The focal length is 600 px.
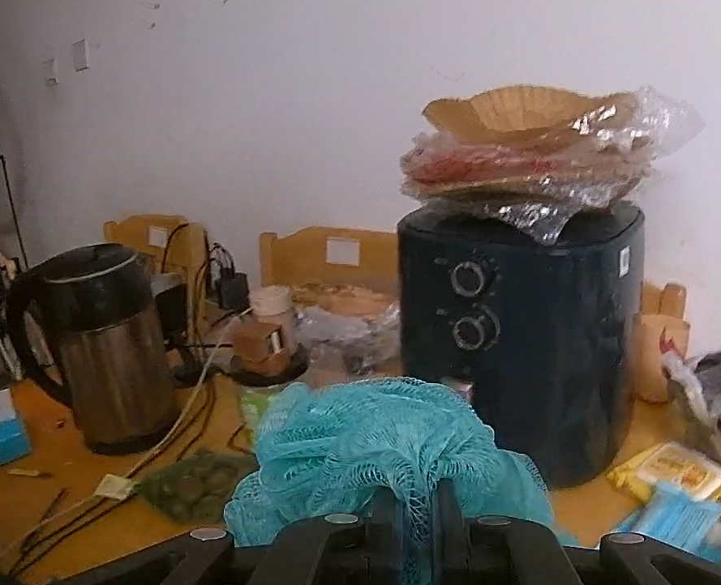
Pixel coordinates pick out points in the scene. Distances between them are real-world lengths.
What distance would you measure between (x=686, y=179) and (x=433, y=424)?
796 millimetres

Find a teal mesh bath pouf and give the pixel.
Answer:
(375, 458)

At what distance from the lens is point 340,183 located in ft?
3.769

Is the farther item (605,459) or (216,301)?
(216,301)

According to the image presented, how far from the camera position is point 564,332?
548mm

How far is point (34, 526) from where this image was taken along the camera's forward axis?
0.628m

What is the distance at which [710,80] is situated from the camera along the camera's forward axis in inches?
27.62

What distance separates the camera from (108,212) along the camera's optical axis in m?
1.674

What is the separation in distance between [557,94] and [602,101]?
41 millimetres

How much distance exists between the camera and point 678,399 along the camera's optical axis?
57.4cm

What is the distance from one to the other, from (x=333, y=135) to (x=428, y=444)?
1.052m

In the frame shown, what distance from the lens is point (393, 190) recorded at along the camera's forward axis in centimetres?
108.2

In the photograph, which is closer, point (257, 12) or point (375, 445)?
point (375, 445)

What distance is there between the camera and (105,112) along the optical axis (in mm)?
1557

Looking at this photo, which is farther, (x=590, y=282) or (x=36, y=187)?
(x=36, y=187)

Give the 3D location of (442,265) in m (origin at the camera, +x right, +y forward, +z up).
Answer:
(0.079, 0.588, 0.027)

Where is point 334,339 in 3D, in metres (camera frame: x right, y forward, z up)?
(-0.039, 0.918, -0.071)

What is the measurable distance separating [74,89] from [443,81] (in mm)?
1238
